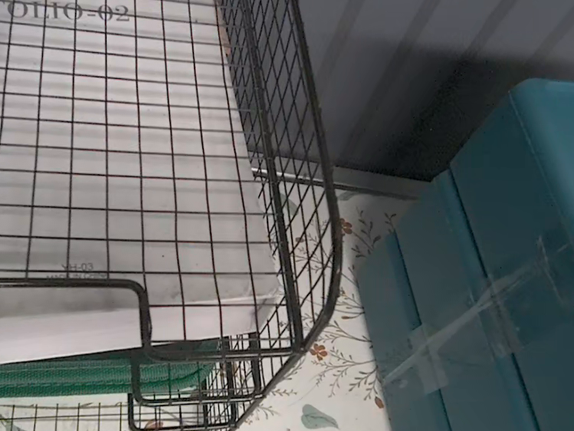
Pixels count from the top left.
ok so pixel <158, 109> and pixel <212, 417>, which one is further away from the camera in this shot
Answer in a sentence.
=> Between pixel <158, 109> and pixel <212, 417>, the one lying at greater depth is pixel <212, 417>.
